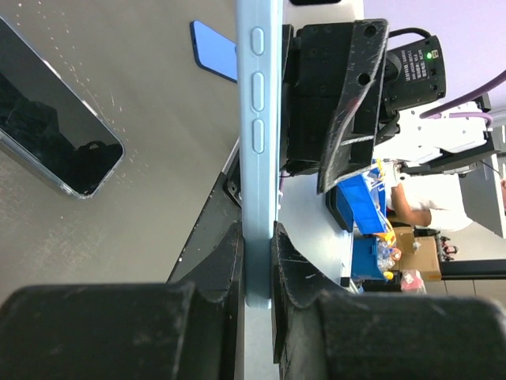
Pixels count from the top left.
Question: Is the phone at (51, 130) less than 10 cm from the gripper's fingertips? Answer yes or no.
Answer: no

